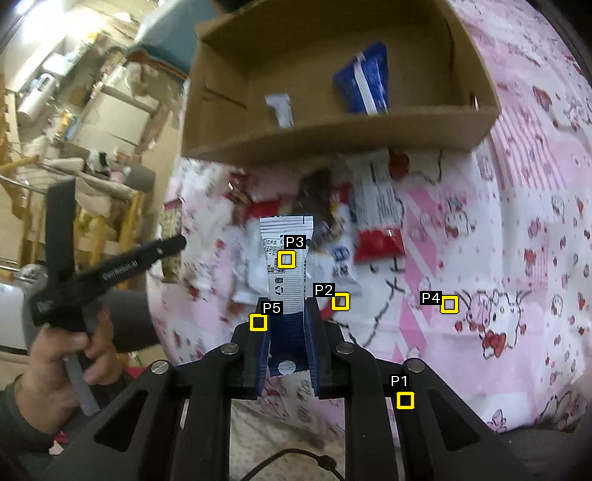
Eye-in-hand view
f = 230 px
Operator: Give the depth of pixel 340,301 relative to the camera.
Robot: 19.2 cm
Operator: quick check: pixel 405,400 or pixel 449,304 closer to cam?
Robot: pixel 405,400
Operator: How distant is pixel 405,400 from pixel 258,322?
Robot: 6.3 cm
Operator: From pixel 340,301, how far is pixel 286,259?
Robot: 9.6 cm
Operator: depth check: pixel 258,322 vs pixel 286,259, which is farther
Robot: pixel 286,259
